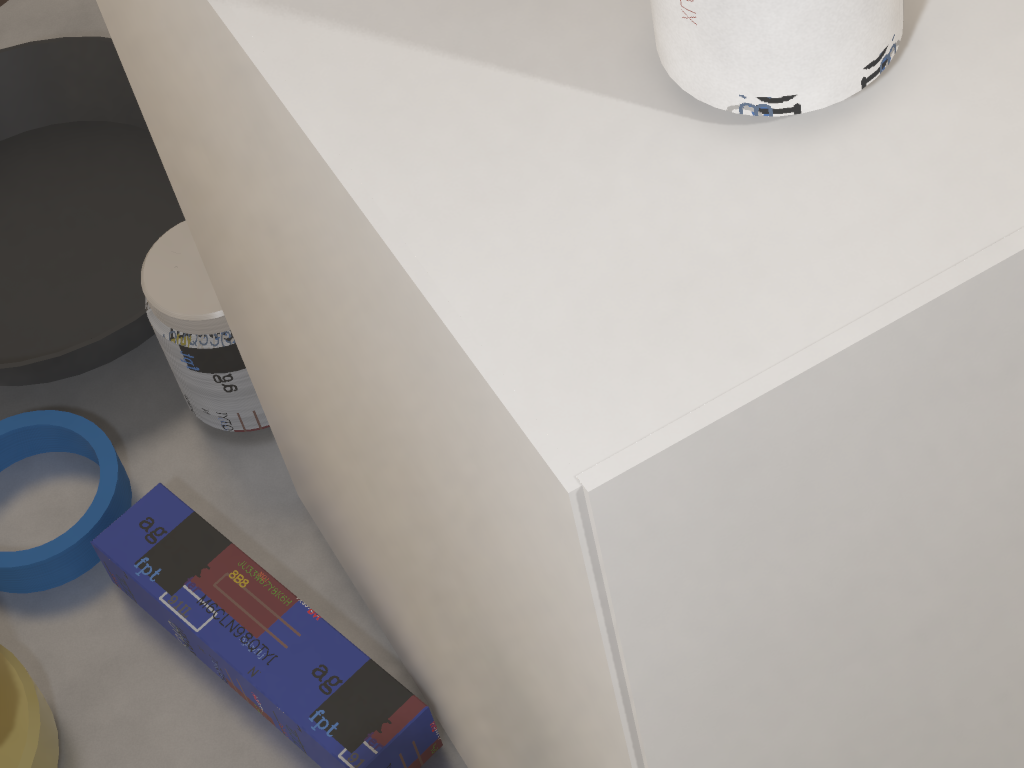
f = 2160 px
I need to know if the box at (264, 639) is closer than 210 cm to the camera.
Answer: yes
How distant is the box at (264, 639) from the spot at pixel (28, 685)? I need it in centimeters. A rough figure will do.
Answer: 11 cm
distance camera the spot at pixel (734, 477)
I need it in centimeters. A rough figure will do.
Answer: 49 cm
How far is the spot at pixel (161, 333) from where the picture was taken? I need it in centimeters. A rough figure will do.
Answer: 105 cm
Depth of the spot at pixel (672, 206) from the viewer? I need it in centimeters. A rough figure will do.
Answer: 51 cm
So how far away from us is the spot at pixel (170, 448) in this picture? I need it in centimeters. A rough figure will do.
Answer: 110 cm
